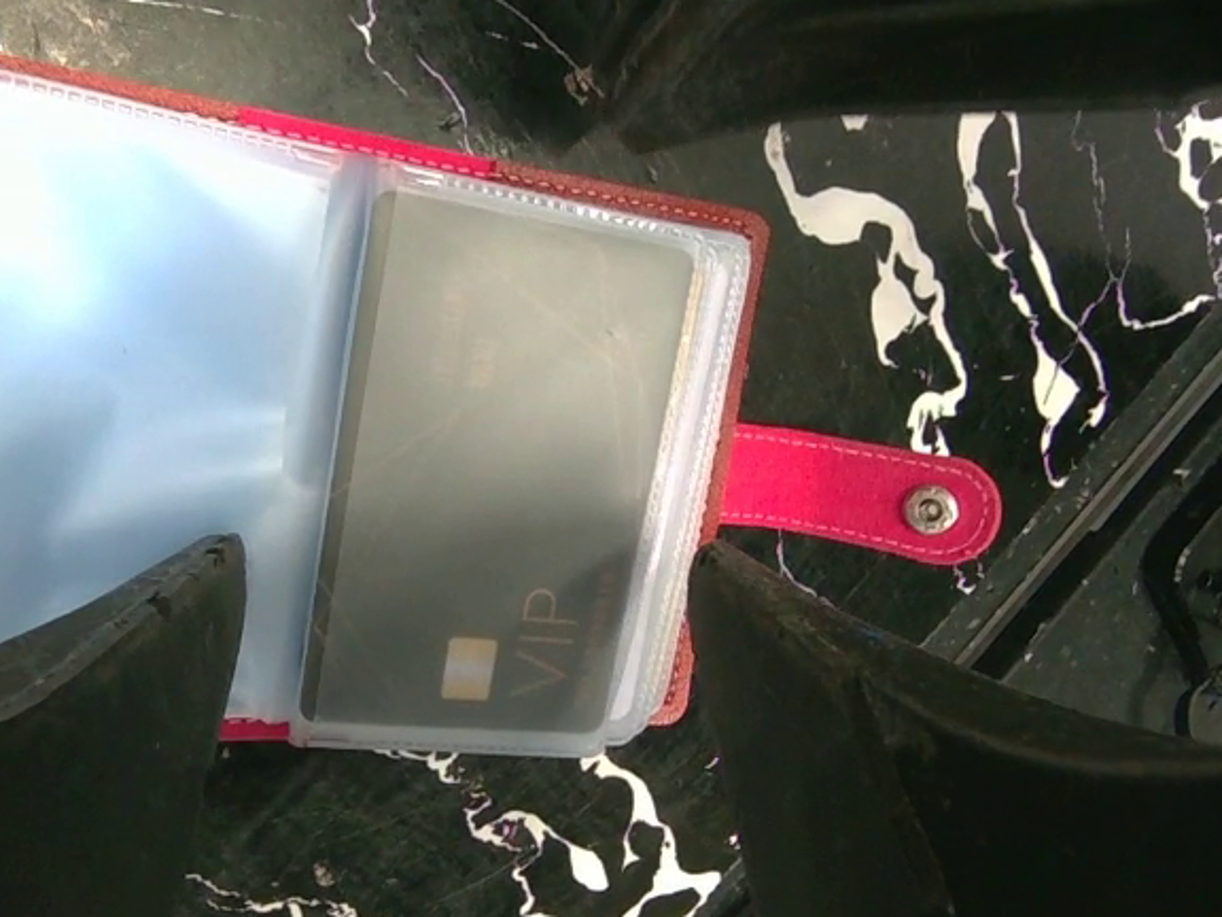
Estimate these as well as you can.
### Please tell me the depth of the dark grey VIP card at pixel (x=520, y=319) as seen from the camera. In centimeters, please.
14.5 centimeters

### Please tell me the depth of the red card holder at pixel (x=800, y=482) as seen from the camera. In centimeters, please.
19.1 centimeters

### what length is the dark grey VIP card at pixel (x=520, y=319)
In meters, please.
0.086 meters

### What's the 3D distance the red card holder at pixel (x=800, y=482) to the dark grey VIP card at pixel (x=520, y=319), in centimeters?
8.1 centimeters

